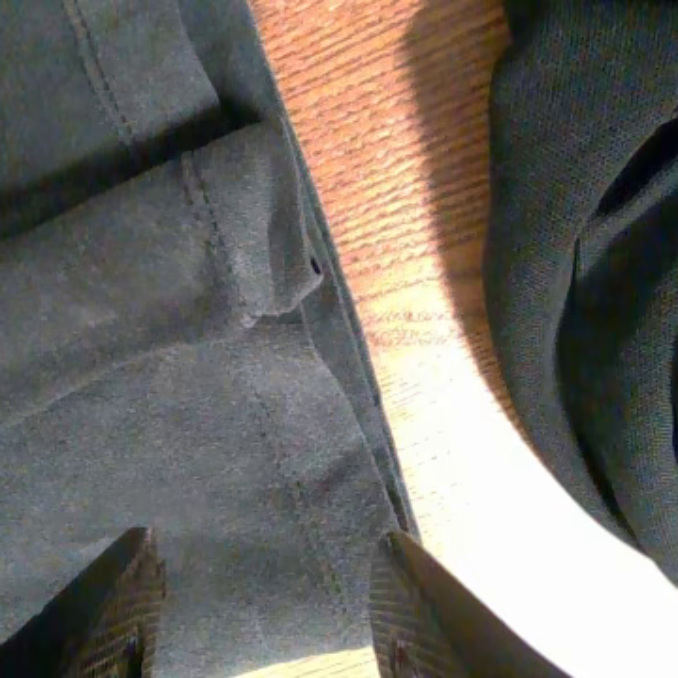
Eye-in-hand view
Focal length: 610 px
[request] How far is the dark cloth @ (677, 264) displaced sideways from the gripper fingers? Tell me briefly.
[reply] Roughly 86 mm right for the dark cloth @ (677, 264).
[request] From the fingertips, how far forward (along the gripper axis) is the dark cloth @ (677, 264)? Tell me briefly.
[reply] 50 mm along the approach axis.
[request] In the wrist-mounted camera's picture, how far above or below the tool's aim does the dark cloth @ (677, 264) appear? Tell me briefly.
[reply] Just 32 mm up.
